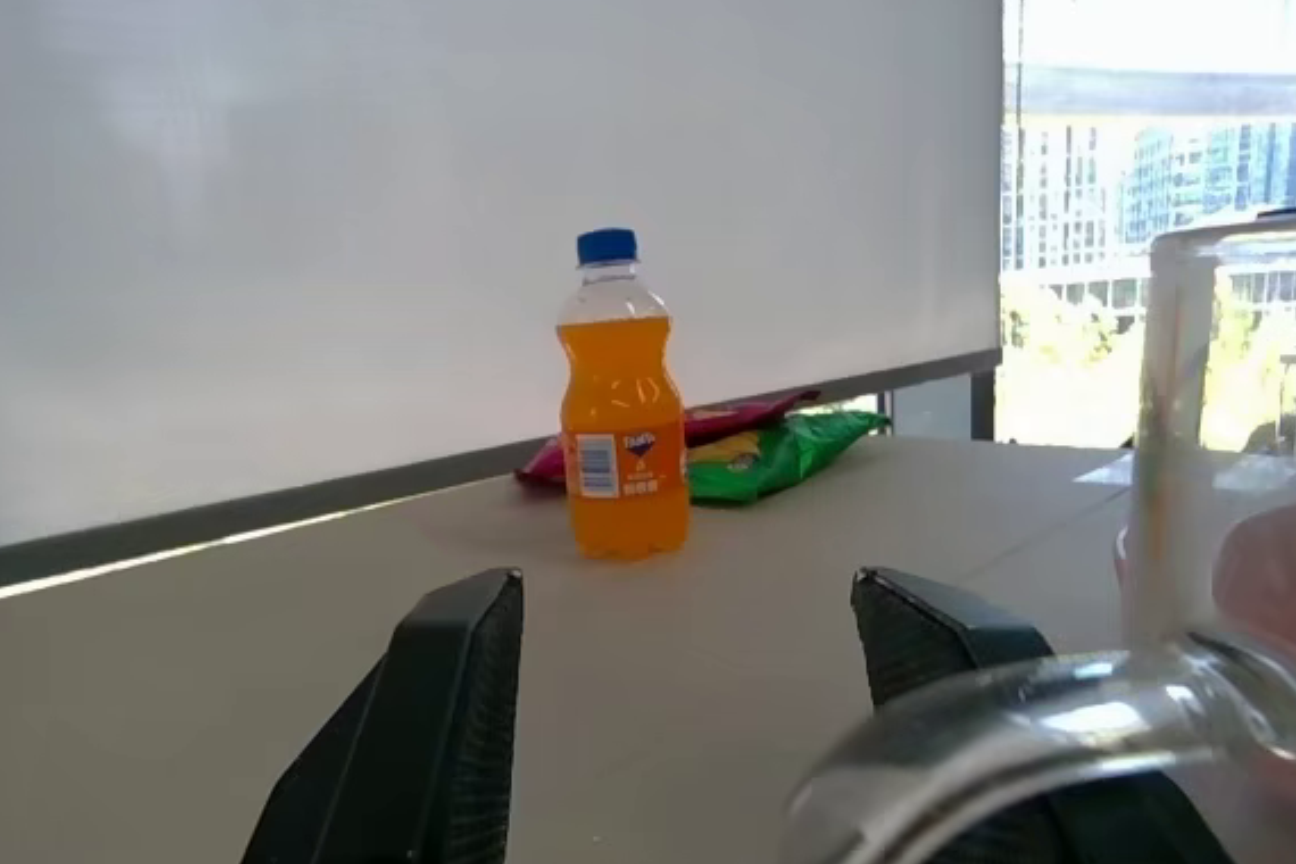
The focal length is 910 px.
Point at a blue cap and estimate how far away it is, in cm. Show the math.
Position in the image: (608, 246)
Edge pixels: (578, 249), (634, 242)
Apparent span = sqrt((634 - 578)^2 + (249 - 242)^2) = 56 px
Physical span: about 2.7 cm
Distance = focal length * physical span / apparent span = 910 * 2.7 / 56 = 43.9 cm
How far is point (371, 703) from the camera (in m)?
0.07
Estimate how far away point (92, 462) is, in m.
0.64
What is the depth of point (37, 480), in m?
0.62
